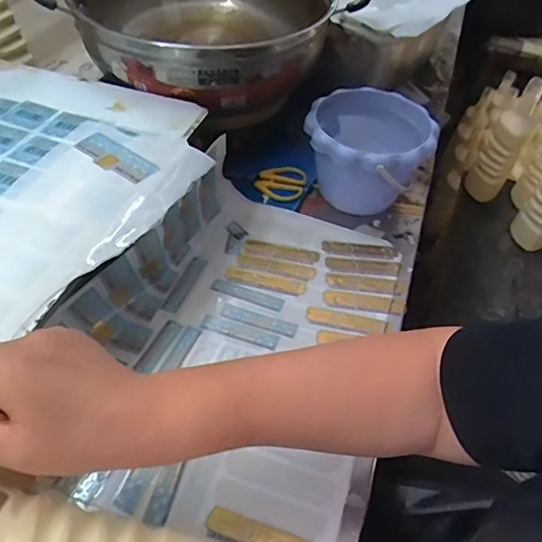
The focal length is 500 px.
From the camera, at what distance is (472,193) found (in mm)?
1084

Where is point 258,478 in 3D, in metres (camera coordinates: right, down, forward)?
(-0.010, 0.177, 0.430)

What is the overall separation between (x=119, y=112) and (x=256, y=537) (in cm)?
44.5

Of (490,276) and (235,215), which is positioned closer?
(235,215)

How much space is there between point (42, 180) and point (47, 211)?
45mm

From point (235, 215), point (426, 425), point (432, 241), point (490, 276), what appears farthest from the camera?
point (432, 241)

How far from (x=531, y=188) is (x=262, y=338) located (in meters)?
0.75

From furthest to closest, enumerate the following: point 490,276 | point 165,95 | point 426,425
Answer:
point 490,276
point 165,95
point 426,425

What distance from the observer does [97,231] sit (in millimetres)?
441

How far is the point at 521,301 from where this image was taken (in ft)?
2.92

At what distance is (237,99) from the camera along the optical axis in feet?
1.91

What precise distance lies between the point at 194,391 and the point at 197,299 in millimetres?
257

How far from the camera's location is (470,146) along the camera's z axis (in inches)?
55.37

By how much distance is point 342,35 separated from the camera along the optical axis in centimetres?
73.8

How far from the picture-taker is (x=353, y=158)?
570 millimetres

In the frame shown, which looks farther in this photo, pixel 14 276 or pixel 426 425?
pixel 14 276

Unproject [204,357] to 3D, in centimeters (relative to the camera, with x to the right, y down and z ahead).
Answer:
(-6.8, 8.8, 51.5)

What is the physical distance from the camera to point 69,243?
16.90 inches

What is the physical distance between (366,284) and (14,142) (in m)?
0.41

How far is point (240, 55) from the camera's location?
1.789 ft

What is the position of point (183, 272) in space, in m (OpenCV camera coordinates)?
(-0.101, 0.002, 0.580)

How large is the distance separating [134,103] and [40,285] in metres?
0.27

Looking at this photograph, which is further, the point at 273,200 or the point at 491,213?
the point at 491,213
